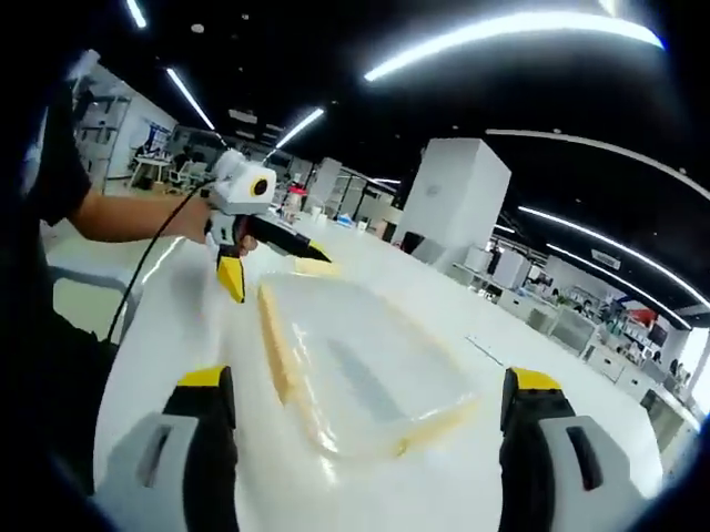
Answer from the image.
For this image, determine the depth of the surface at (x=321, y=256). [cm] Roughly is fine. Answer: 32 centimeters
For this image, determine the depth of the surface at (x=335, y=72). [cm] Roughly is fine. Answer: 234 centimeters
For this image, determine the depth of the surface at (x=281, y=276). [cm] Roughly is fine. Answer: 22 centimeters
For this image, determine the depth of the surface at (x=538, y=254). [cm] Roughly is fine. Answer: 517 centimeters
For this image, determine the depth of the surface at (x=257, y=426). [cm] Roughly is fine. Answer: 13 centimeters
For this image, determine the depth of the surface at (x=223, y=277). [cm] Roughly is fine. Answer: 19 centimeters
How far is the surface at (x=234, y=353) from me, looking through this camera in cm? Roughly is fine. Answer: 19 centimeters
